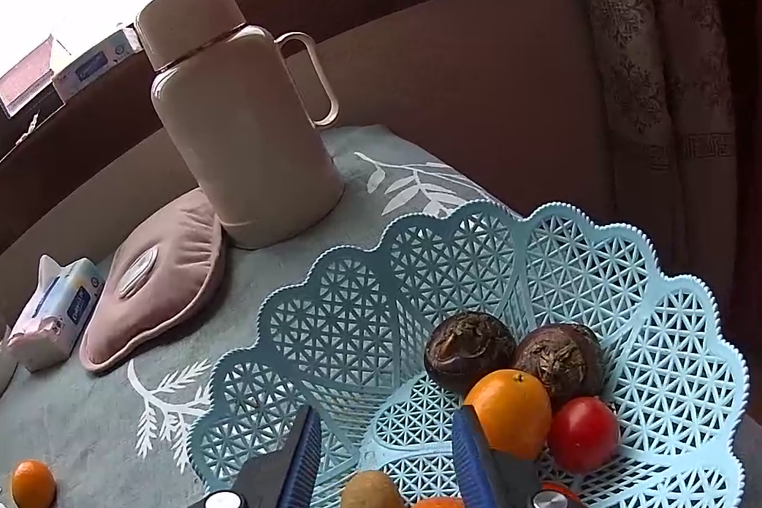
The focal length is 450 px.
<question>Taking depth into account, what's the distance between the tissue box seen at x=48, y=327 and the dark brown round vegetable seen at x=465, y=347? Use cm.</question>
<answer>Around 43cm, point to point.</answer>
